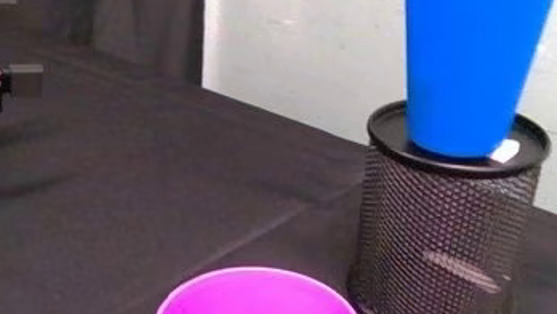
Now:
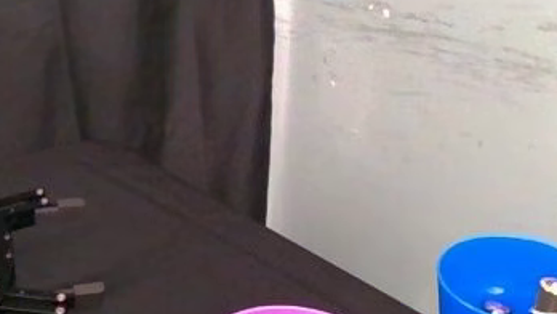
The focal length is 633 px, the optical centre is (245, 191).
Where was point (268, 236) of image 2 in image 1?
[208, 94]
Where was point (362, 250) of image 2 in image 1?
hidden
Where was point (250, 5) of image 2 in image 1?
out of view
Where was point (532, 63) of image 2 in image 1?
out of view
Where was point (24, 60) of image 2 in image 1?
out of view
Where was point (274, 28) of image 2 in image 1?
out of view
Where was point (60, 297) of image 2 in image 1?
out of view
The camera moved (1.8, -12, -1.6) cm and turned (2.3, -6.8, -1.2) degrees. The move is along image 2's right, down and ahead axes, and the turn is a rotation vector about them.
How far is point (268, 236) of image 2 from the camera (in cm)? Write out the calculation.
In image 1: (208, 94)
Lens distortion: small
Without the rotation = (208, 94) rotated by (-2.3, 6.8, 1.2) degrees = (285, 120)
Disparity in y = 120 - 236 = -116 px
Pixels from centre = 120 - 191 = -71 px
Depth = (focal length * move down - pixels from centre * move ahead) / disparity = (633 * (-12) - (-71) * (-1.6)) / (-116) = (-7596 - 113.6) / (-116) = -7709.6 / (-116) = 66.5 cm
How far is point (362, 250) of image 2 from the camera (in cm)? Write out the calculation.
In image 1: hidden, so can't triangulate
Estimated depth ~ 99.5 cm
